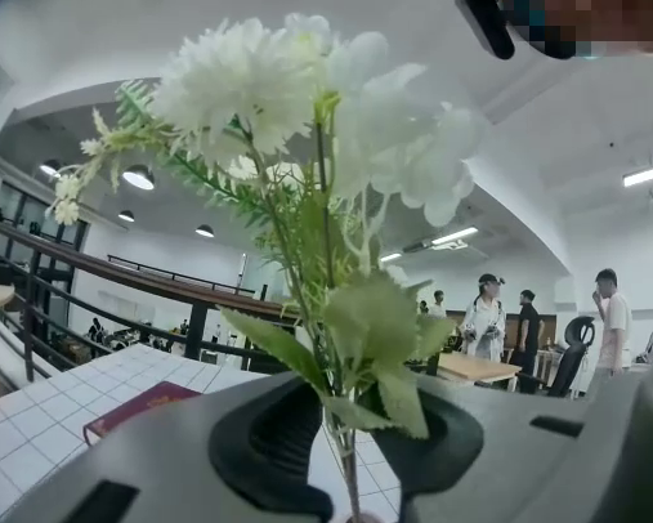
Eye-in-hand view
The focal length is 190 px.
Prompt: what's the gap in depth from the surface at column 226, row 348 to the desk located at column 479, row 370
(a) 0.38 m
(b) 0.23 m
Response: (b) 0.23 m

